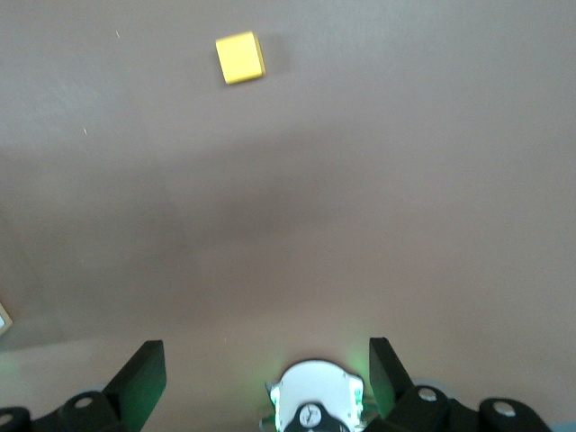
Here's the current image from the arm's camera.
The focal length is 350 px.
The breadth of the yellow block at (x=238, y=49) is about 5cm.
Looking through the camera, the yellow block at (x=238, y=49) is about 44cm away.
